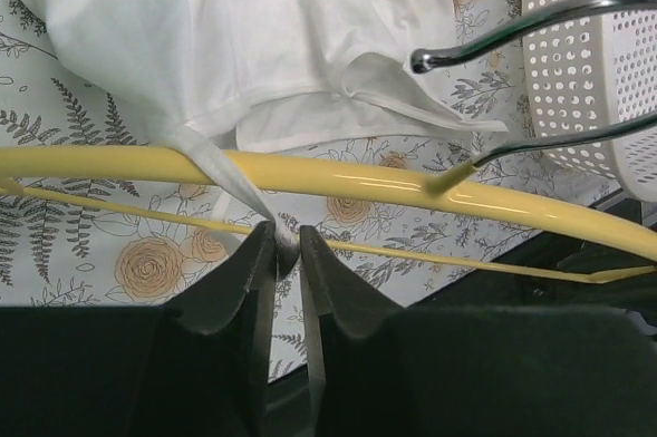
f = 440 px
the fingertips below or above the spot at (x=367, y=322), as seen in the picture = Above
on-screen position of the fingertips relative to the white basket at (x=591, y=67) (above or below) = Below
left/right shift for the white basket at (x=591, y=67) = Right: 21.4 cm
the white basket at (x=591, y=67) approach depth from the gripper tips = 17.8 cm
